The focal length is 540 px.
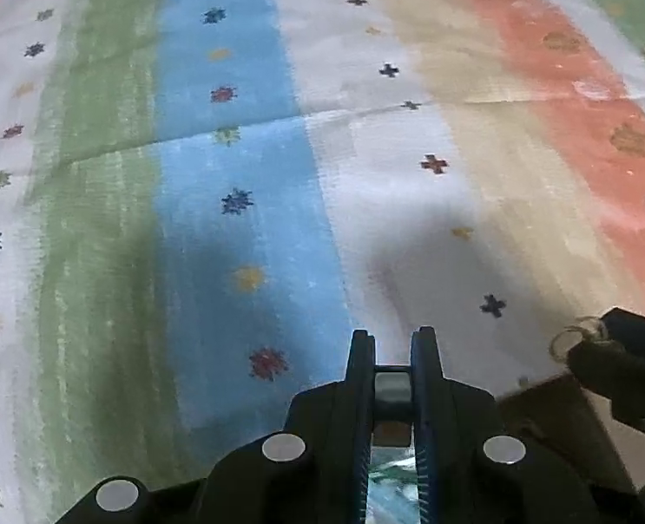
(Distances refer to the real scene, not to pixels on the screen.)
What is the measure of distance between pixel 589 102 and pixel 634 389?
14.70 inches

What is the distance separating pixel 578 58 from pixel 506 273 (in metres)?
0.27

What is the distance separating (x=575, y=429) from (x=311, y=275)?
0.18 meters

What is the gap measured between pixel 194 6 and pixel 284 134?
20.8 cm

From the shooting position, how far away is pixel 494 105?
41.0cm

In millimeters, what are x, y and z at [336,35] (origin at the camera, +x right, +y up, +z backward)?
(9, 206, -457)

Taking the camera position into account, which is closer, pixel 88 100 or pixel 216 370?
pixel 216 370

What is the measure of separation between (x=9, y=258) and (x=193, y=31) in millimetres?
268

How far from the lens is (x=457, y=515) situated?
6.8cm

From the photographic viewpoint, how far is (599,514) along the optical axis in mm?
65

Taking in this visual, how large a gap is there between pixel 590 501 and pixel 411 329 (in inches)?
9.99

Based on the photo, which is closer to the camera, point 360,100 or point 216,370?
point 216,370

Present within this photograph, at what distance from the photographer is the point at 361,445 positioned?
8.5 cm

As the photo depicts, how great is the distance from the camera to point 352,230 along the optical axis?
34.9 centimetres

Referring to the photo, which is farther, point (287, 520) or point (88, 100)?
point (88, 100)

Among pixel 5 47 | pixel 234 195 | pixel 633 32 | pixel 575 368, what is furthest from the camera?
pixel 633 32

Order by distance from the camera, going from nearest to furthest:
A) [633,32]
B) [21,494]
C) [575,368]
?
[575,368] → [21,494] → [633,32]

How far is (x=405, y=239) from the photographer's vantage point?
0.35m

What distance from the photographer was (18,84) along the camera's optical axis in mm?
421

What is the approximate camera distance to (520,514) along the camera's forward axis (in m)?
0.06

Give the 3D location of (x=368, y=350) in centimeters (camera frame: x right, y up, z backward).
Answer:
(1.0, -2.0, -12.1)

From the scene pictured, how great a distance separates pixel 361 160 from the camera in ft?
1.24

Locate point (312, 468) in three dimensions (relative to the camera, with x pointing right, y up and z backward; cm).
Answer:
(-0.2, -3.2, -7.8)
